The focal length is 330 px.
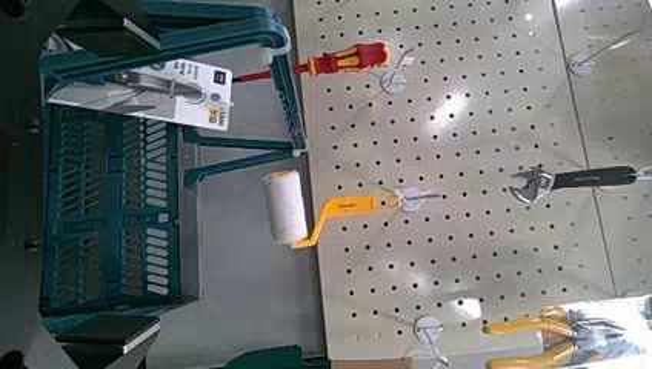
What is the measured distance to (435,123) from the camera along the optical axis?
18.95 inches

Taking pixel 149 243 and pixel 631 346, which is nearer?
pixel 149 243

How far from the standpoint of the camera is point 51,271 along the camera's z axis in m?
0.314

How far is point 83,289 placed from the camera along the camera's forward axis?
315 millimetres

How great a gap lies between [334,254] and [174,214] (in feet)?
0.716

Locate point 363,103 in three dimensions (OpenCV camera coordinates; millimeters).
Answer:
(53, -122, 487)

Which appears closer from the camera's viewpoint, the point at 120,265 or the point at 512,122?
the point at 120,265

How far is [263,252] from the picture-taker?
0.486 m

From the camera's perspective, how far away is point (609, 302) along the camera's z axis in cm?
37.1

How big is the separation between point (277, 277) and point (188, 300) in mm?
187

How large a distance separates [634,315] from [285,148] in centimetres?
42.7

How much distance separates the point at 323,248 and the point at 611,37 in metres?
0.535

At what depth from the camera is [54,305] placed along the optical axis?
311 mm

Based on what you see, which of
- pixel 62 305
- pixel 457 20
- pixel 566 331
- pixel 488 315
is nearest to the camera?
pixel 62 305

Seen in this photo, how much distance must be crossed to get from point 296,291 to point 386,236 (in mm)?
153

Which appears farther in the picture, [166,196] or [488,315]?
[488,315]

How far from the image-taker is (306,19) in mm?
508

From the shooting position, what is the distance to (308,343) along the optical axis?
0.469 m

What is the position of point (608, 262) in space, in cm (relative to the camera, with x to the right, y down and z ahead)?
(38.8, 10.5, 45.6)

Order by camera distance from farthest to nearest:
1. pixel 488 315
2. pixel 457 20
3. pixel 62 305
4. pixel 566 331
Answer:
pixel 457 20, pixel 488 315, pixel 566 331, pixel 62 305

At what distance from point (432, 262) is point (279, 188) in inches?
9.45

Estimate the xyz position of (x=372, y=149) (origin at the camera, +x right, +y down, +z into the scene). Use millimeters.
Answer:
(65, -53, 477)

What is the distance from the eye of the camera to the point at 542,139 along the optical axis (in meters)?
0.478
